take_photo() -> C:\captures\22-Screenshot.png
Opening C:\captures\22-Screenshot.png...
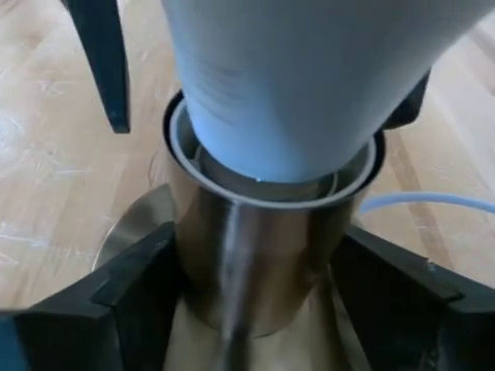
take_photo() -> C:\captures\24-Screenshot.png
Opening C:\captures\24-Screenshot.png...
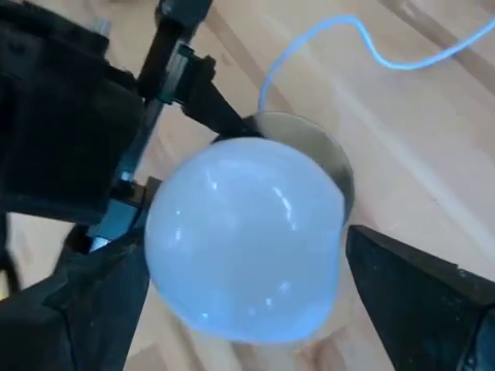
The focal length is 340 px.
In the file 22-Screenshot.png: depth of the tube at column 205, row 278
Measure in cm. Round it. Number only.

9

